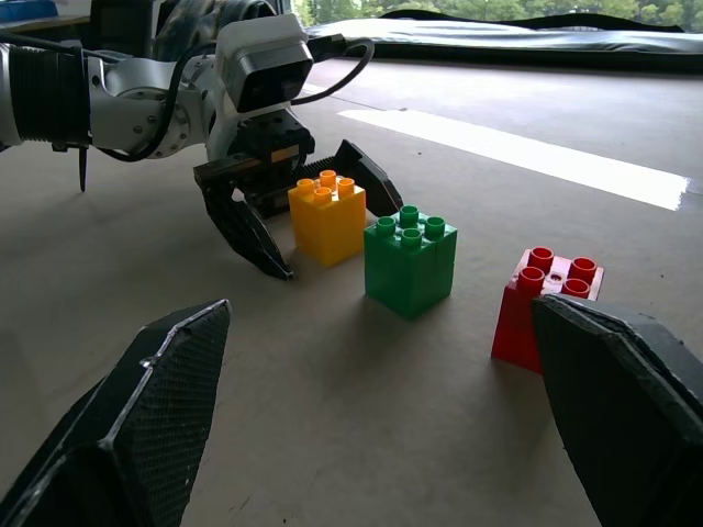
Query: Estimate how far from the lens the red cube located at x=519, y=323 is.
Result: Approximately 17.1 cm
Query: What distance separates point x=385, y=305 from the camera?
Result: Approximately 22.0 cm
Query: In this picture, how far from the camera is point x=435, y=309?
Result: Approximately 21.5 cm
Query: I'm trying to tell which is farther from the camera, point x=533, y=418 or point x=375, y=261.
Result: Point x=375, y=261
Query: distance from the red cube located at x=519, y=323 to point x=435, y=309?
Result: Approximately 4.9 cm
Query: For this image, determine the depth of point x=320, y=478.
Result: Approximately 14.9 cm
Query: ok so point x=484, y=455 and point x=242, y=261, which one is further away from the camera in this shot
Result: Point x=242, y=261
